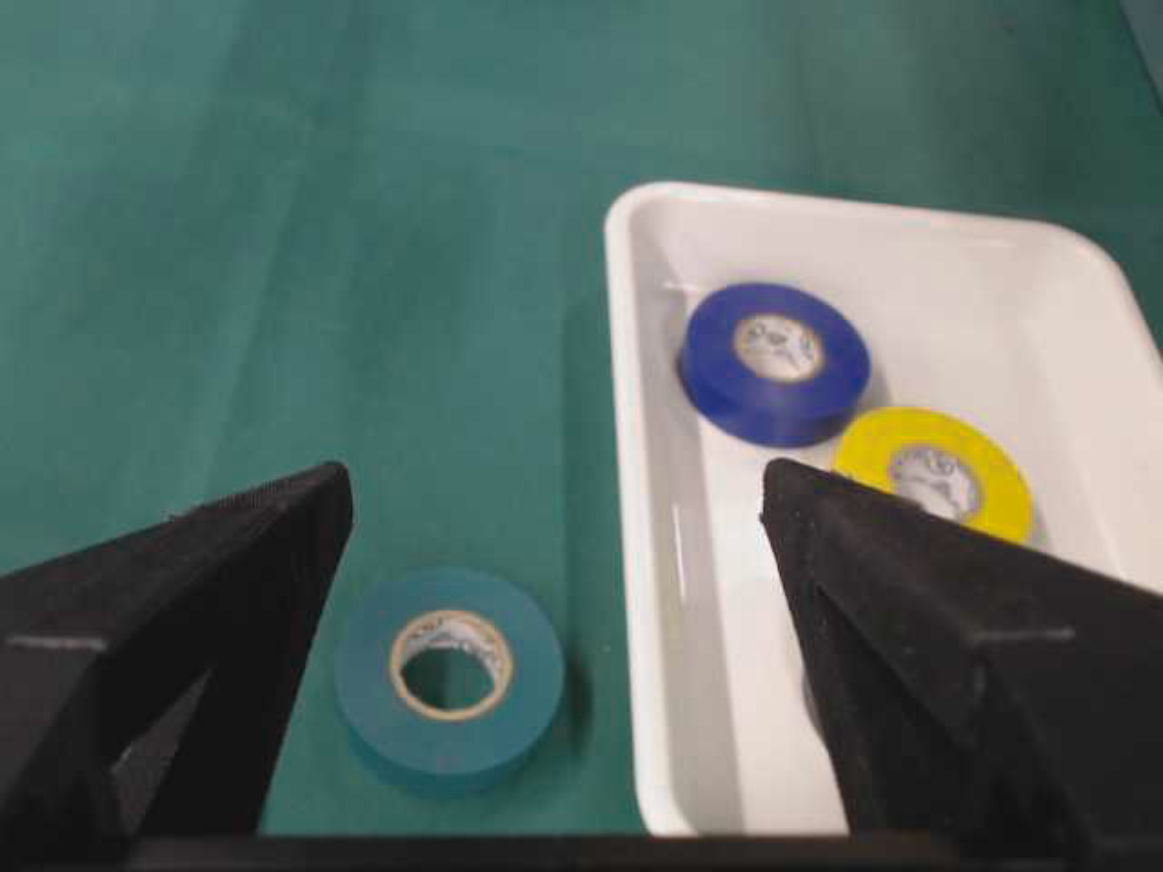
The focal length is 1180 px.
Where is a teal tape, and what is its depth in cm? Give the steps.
Location: (426, 749)
Opposite edges: (335, 681), (562, 681)
Size in pixels = 562 - 335 = 227 px
Real size: about 6.9 cm
Distance = focal length * real size / size in pixels = 1180 * 6.9 / 227 = 35.9 cm
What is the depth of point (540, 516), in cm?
42.0
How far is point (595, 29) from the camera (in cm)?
61.6
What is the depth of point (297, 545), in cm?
13.3
